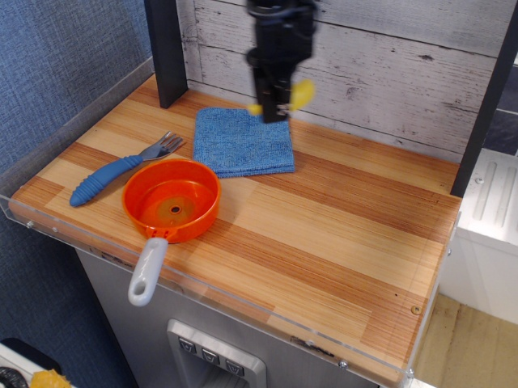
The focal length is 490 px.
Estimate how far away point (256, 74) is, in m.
0.461
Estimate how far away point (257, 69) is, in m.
0.457
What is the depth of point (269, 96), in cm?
42.9
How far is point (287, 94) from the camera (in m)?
0.432
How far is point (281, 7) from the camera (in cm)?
38.3
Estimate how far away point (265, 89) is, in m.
0.422
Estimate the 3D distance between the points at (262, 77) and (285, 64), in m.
0.054
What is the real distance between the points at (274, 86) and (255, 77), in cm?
4.8
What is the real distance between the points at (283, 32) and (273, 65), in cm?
2.8
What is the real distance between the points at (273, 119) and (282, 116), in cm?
0.9
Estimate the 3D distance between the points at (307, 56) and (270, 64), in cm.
3.3
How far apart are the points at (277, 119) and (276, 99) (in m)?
0.049
